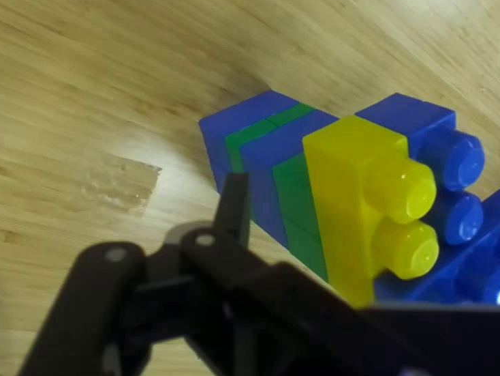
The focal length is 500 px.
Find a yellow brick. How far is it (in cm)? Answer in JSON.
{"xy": [372, 187], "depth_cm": 20.6}
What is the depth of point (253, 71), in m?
0.358
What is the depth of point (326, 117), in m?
0.320
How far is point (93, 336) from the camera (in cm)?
8.4
